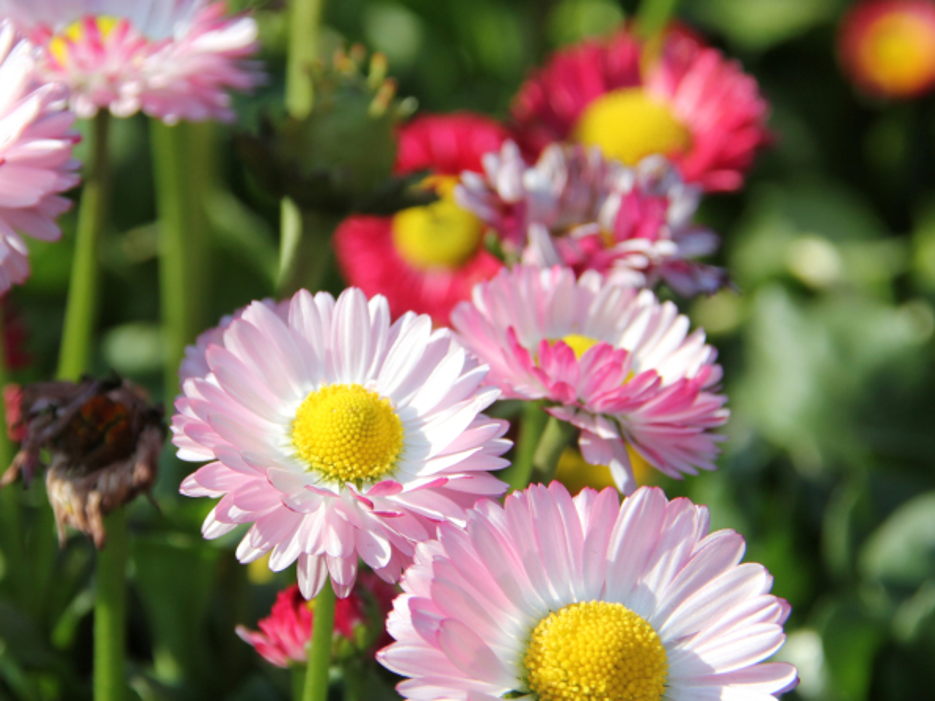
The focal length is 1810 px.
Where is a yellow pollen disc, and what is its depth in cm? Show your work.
Position in the image: (596, 665)
Edge pixels: (527, 650), (667, 682)
Size in pixels = √((667 − 527)² + (682 − 650)²) = 144 px
True size ≈ 1.3 cm
Depth = focal length × true size / size in pixels = 1810 × 1.3 / 144 = 16.3 cm
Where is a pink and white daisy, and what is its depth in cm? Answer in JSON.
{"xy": [593, 678], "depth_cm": 16.7}
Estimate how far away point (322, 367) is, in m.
0.182
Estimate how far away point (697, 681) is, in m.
0.172
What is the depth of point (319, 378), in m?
0.182
